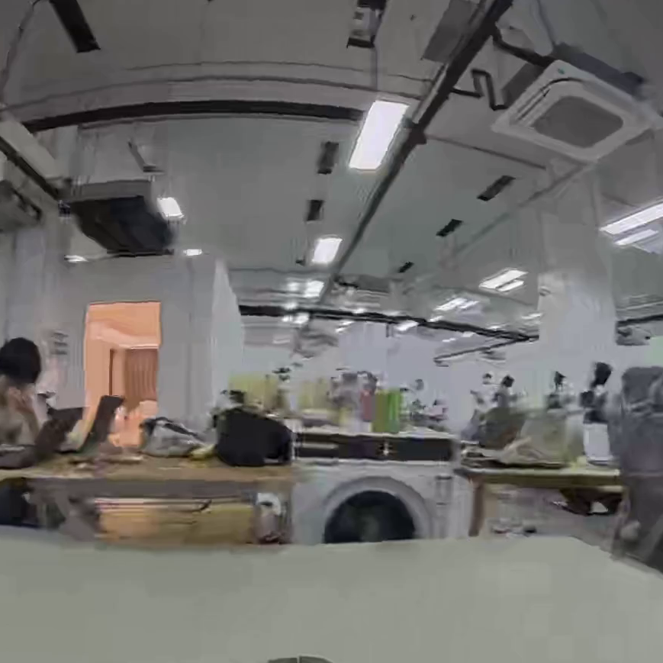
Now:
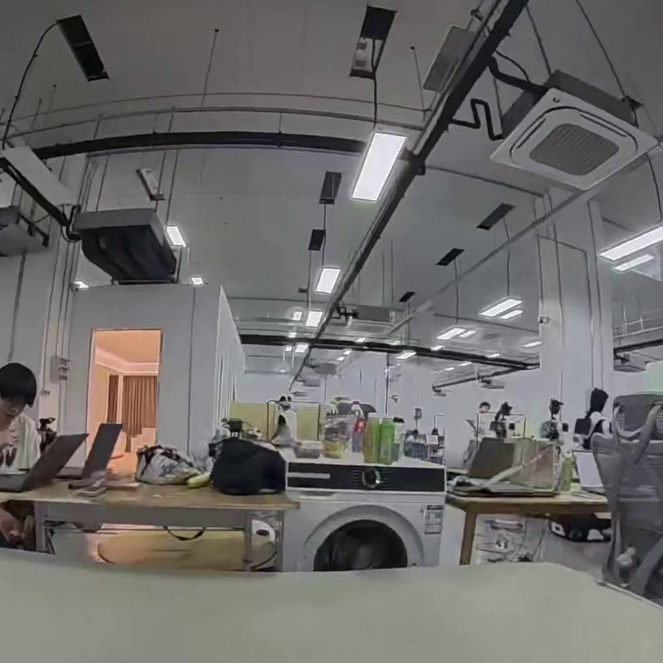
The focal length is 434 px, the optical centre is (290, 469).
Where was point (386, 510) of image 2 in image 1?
[394, 481]
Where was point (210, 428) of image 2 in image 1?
[210, 399]
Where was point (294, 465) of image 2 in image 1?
[300, 435]
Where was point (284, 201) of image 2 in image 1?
[281, 171]
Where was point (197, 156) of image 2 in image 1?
[193, 126]
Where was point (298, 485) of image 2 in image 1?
[305, 456]
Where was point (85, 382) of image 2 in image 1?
[82, 356]
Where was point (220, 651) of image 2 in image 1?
[234, 628]
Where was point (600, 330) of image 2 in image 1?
[602, 304]
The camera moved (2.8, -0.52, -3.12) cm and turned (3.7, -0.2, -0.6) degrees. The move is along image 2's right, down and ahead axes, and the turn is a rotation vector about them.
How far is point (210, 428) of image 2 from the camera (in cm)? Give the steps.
Match in image 1: (210, 399)
Lens distortion: small
Without the rotation = (210, 399) rotated by (-3.7, 0.2, 0.6) degrees = (213, 427)
Shift in x = 213 − 210 = 3 px, too small to triangulate
Estimated depth ≈ 634.7 cm
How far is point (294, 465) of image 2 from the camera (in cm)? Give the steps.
Match in image 1: (300, 435)
Lens distortion: small
Without the rotation = (300, 435) rotated by (-3.7, 0.2, 0.6) degrees = (302, 463)
Shift in x = 302 − 294 = 8 px, too small to triangulate
Estimated depth ≈ 147.8 cm
